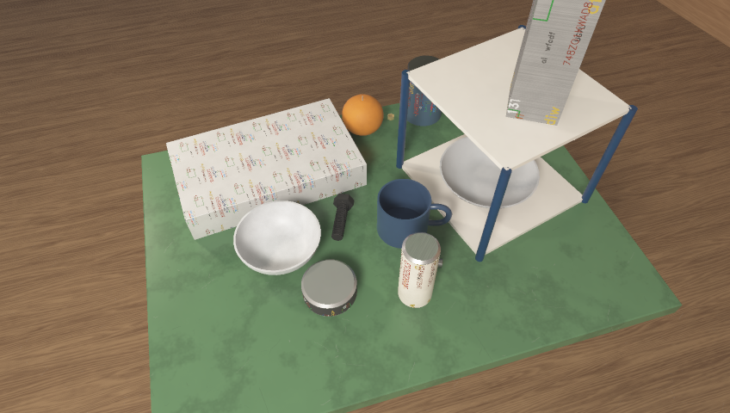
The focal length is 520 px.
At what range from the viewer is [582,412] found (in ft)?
4.960

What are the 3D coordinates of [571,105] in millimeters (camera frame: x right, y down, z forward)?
(302, -148, 759)

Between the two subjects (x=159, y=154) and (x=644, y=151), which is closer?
(x=159, y=154)

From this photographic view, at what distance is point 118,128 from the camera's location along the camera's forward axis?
2.262 m

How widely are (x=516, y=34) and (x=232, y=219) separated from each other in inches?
22.42

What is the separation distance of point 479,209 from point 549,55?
321mm

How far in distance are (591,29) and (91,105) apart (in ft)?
7.625

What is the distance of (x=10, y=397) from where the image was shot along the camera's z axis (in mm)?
1549

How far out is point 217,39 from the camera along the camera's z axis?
2.667m

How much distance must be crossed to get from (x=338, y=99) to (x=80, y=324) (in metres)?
1.374

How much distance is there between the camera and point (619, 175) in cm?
207.4

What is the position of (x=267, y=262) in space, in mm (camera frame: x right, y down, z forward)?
(-159, 92, 843)

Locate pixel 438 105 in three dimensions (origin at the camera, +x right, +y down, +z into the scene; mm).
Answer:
(109, -149, 764)

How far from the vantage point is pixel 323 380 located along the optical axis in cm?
72.8

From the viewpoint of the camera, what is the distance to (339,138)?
94.4 centimetres

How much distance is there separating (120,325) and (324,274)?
47.09 inches

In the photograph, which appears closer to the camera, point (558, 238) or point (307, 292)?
point (307, 292)

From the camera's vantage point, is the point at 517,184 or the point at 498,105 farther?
the point at 517,184

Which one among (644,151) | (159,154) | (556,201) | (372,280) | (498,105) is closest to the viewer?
(498,105)

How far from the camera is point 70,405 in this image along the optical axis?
1.534 metres

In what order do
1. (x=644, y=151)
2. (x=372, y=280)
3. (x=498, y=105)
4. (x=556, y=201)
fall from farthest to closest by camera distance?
(x=644, y=151) > (x=556, y=201) > (x=372, y=280) > (x=498, y=105)

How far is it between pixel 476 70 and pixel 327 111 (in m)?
0.305

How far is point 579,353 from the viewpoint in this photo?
1622 mm
